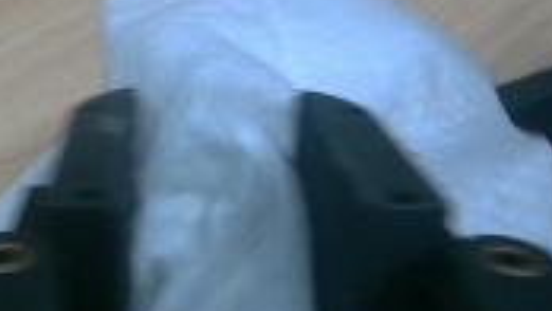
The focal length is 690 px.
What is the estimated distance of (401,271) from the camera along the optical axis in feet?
0.255

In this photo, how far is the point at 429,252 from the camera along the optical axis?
0.078m

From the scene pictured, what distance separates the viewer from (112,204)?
7.8 cm

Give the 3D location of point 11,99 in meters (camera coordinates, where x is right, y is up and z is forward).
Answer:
(-0.077, 0.016, 0.192)

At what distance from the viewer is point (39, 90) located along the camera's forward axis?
7.70 inches

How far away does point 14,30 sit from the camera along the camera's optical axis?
208 millimetres

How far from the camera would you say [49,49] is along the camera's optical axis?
205mm

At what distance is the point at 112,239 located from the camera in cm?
7.7

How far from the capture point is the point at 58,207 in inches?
2.98

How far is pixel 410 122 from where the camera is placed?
0.430 ft
